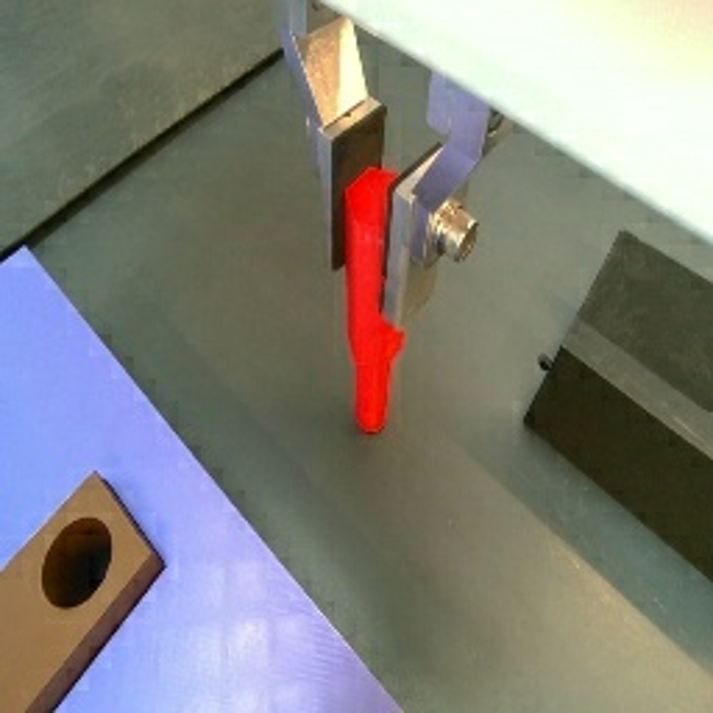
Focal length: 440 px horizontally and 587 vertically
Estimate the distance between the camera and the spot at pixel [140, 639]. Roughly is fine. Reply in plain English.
Looks like 12 cm.
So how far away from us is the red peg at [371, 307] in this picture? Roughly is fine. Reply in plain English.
About 16 cm from the camera.
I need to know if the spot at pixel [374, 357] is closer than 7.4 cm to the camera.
no
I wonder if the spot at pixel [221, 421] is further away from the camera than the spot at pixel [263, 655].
yes
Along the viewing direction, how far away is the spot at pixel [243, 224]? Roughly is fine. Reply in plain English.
It's about 27 cm away.
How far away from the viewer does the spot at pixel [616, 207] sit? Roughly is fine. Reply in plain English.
Roughly 28 cm.
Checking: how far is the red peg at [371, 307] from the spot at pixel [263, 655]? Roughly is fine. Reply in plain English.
Roughly 9 cm.
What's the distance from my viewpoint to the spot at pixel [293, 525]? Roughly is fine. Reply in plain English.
It's about 19 cm away.
